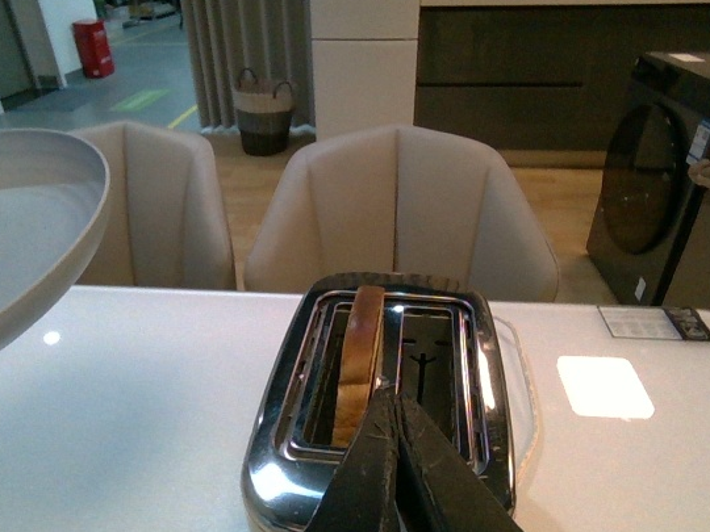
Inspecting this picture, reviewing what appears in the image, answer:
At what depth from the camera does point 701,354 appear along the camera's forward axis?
0.665 m

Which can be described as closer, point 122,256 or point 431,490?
point 431,490

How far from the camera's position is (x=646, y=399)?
0.593 metres

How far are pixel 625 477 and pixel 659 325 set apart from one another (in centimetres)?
28.6

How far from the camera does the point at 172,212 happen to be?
0.945 m

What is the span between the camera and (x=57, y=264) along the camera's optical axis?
0.200 metres

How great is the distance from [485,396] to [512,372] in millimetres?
317

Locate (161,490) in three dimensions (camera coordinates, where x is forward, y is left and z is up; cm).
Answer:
(48.6, 18.6, -21.5)

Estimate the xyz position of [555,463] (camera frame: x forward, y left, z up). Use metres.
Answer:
(0.516, -0.201, -0.198)

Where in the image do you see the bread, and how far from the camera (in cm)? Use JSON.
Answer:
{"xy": [358, 351], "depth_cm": 32.5}

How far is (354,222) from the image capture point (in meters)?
0.900

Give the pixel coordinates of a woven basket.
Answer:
(267, 109)

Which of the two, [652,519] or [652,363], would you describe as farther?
[652,363]

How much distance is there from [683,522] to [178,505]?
46.2cm

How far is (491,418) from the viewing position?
31.4cm

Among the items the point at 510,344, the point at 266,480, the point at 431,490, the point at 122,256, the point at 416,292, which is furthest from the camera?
the point at 122,256

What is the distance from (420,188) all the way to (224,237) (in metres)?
0.341

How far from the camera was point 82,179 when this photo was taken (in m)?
0.290

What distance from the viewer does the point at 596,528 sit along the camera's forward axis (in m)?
0.456
